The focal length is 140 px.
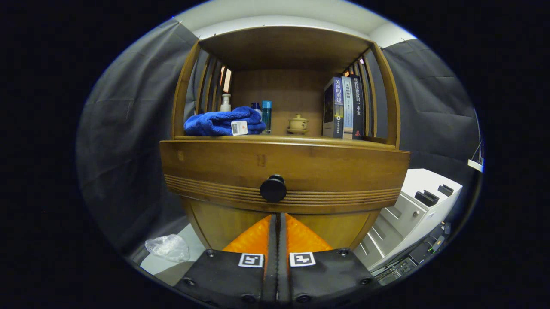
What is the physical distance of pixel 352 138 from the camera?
0.43 metres

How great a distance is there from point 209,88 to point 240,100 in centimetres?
22.8

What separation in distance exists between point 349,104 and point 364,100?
2.72 inches

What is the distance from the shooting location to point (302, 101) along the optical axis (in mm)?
613

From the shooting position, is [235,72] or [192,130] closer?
[192,130]

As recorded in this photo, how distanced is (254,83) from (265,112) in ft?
0.76

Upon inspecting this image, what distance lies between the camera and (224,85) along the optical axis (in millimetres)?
528

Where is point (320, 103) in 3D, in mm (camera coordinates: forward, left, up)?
(608, -201, 316)

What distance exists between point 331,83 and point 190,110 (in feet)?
3.62

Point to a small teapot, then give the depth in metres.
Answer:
[297,124], 0.545 metres

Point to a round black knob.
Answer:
[273,188]

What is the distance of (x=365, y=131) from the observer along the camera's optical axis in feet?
1.36

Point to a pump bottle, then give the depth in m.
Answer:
(225, 102), 0.521 m

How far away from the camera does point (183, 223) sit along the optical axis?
83.7cm

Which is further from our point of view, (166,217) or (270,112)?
(166,217)

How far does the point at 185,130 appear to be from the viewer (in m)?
0.29

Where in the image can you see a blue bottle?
(267, 112)

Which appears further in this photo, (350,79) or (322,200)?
(350,79)

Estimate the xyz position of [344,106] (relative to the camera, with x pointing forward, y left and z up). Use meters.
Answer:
(0.412, -0.225, 0.210)

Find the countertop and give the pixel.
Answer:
[309, 139]

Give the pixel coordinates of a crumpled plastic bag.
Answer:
(168, 247)

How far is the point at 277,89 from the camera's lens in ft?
1.99

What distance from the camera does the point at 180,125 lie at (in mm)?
289
